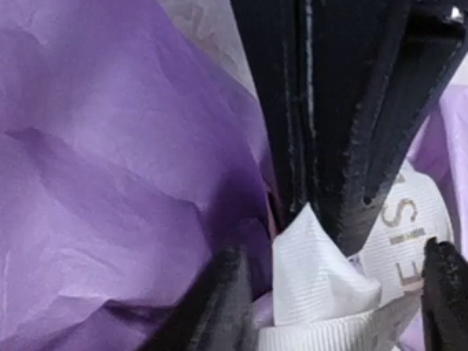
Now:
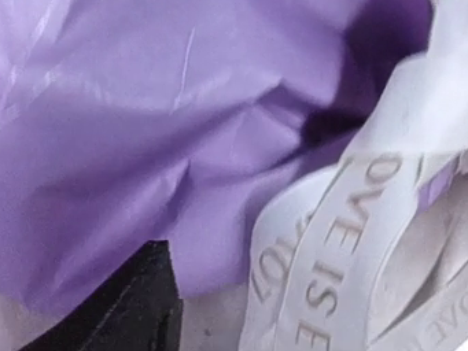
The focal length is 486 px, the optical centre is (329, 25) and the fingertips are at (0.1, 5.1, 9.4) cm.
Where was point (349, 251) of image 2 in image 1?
out of view
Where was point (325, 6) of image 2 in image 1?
[167, 181]
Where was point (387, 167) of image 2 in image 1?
out of view
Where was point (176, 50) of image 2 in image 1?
out of view
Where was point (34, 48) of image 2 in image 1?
out of view
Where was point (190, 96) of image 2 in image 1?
[13, 331]
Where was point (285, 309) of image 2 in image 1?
out of view
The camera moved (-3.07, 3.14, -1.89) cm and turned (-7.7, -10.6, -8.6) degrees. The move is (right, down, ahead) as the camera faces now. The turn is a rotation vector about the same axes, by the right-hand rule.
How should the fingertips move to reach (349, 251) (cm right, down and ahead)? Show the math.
In image 1: out of view, so can't triangulate
Depth ≈ 9.9 cm
Right of the camera ≈ 0.4 cm
Down from the camera ≈ 5.0 cm
Offset = (right, down, depth) - fingertips = (0.4, 5.0, 9.9) - (0.1, 5.1, 9.4) = (0.3, -0.1, 0.5) cm
Between the fingers? yes
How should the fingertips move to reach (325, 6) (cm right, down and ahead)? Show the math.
In image 1: (167, 181)
Lens distortion: too large to triangulate
Depth ≈ 16.3 cm
Right of the camera = (x - centre x) · depth / focal length = (325 - 329) · 16.3 / 486 = -0.1 cm
Down from the camera = (y - centre y) · depth / focal length = (6 - 25) · 16.3 / 486 = -0.6 cm
Offset = (right, down, depth) - fingertips = (-0.1, -0.6, 16.3) - (0.1, 5.1, 9.4) = (-0.2, -5.7, 6.9) cm
Between the fingers? no
